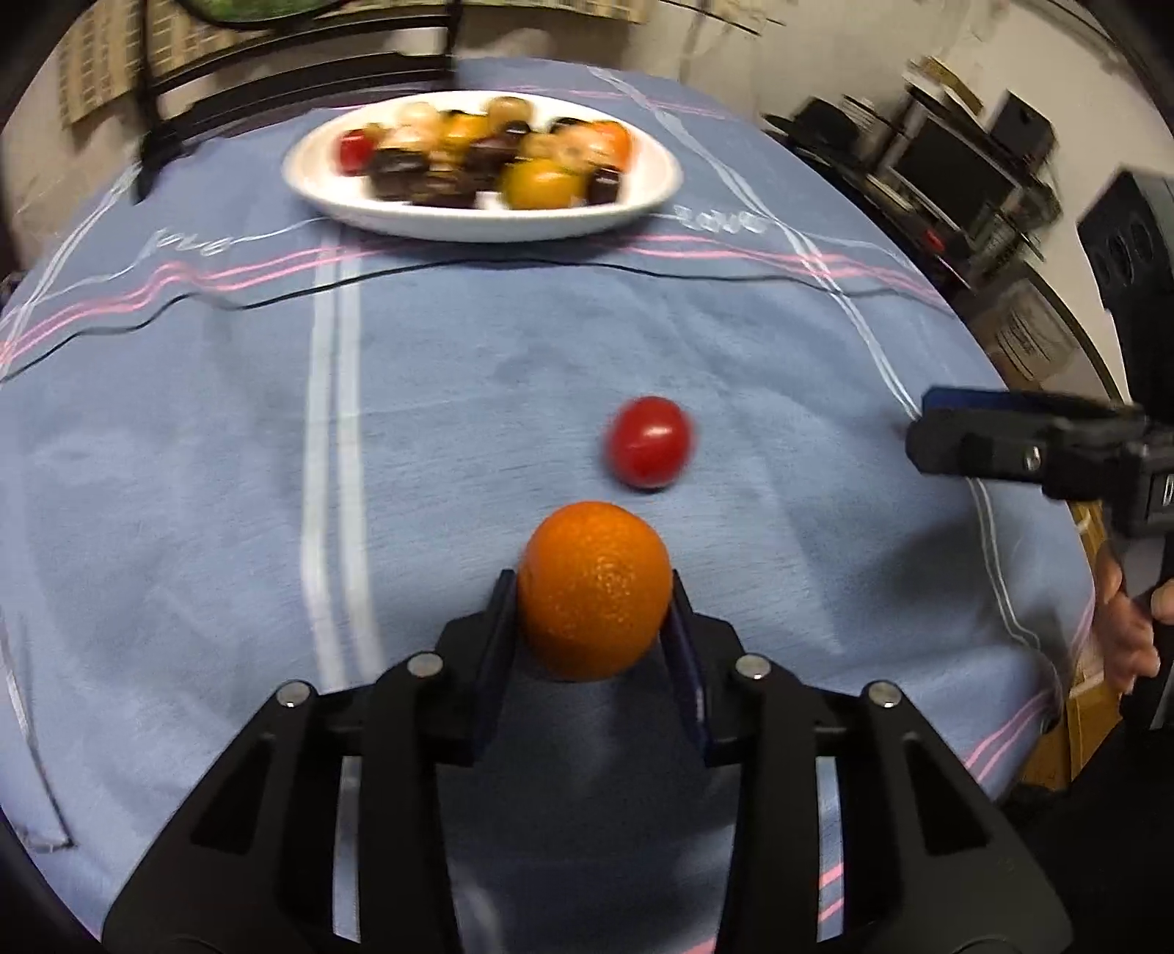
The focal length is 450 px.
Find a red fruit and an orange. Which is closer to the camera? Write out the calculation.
Red fruit: pixel (650, 439), depth ~ 14.2 cm
Orange: pixel (596, 571), depth ~ 9.5 cm
Depths: 9.5 < 14.2
Closer to the camera: orange
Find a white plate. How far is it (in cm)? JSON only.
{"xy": [328, 197], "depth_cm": 16.3}
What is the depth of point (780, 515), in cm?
16.4
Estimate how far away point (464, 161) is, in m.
0.22
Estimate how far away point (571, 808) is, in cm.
9.9
